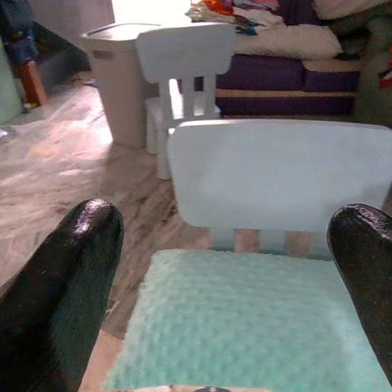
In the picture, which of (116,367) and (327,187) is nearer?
(116,367)

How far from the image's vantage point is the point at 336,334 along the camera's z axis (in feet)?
1.430

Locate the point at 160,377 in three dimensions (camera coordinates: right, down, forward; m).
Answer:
(-0.045, 0.235, 0.435)

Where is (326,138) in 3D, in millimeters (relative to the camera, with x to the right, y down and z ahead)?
(207, -91, 525)

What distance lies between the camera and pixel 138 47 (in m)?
1.184

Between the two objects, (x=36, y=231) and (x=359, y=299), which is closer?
(x=359, y=299)

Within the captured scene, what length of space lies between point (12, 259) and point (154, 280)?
907mm

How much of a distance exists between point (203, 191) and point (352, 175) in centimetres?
25.0

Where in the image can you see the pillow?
(245,327)

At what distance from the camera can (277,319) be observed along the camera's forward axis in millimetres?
453

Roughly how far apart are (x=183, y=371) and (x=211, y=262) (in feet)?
0.560

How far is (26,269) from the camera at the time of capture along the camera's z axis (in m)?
0.070

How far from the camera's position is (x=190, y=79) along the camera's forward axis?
4.338 feet

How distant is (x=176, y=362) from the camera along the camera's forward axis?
17.27 inches

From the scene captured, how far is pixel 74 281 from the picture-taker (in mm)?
72

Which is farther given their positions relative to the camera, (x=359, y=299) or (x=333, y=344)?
(x=333, y=344)

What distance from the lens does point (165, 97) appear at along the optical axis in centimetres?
134.8
